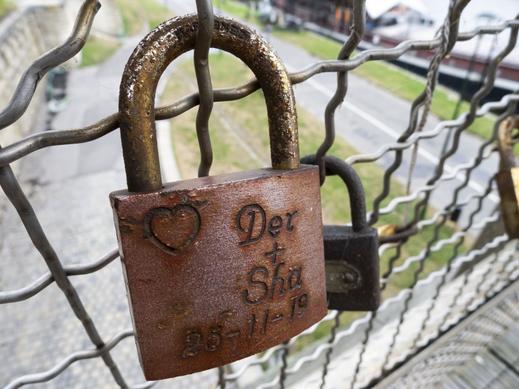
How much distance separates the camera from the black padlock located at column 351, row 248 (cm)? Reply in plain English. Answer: 16.2 centimeters.
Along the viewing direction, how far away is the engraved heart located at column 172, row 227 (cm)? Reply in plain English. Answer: 11.9 centimeters or so.
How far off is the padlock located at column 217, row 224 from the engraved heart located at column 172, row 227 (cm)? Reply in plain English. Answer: My estimate is 1.1 centimeters.
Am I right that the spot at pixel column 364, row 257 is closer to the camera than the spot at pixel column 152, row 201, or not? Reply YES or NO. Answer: NO
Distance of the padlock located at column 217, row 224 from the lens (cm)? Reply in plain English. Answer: Somewhere near 12.2 centimeters.
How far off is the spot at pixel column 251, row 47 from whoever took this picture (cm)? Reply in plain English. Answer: Its depth is about 12.0 centimeters.
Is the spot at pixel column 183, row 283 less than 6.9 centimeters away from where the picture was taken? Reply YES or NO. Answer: NO
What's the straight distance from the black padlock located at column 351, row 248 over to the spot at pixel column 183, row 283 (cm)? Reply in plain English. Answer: Somewhere around 6.1 centimeters.
